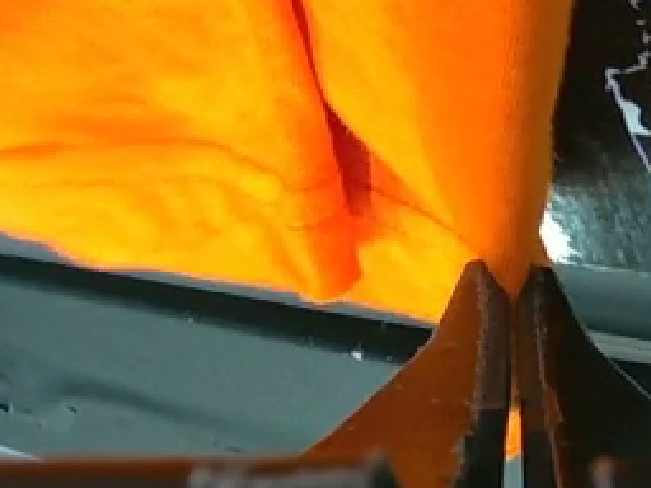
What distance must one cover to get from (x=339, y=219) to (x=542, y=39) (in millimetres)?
60

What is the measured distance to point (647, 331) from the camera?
0.657 feet

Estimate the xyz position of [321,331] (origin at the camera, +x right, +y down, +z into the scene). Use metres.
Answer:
(0.000, 0.023, 0.273)

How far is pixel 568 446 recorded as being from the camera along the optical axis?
0.082 m

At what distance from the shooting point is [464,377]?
100 mm

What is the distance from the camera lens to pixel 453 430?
0.286 ft

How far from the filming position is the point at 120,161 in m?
0.203

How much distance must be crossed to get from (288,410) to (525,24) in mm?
197

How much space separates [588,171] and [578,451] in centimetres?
10.5

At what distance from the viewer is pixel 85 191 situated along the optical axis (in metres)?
0.212

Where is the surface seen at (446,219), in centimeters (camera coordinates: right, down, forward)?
(1.9, -0.4, 15.8)

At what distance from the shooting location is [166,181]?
201 mm

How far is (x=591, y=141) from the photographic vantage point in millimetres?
172

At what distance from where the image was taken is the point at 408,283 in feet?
0.600

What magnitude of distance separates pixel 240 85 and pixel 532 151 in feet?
0.194

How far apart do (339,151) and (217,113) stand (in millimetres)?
23

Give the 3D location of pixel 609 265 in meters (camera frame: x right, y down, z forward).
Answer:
(0.056, 0.005, 0.191)

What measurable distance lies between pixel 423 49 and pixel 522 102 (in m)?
0.017
